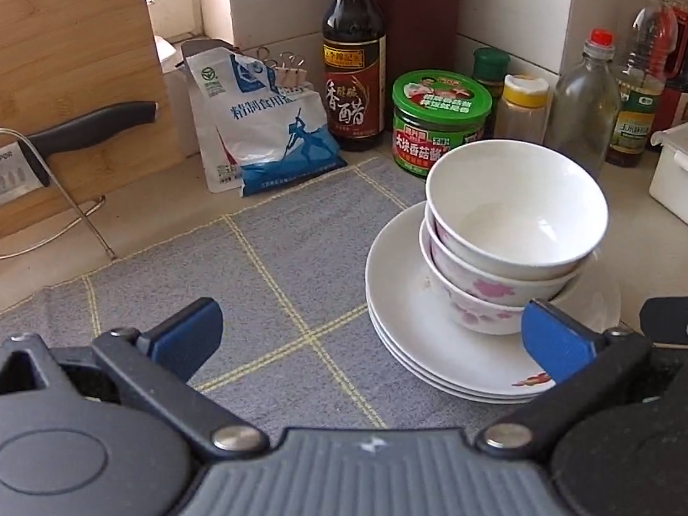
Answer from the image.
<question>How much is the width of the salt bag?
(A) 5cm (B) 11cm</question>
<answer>(B) 11cm</answer>
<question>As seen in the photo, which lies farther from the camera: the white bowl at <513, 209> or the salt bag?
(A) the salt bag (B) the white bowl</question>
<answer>(A) the salt bag</answer>
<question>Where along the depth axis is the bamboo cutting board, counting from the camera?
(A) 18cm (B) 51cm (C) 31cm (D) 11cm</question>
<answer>(C) 31cm</answer>
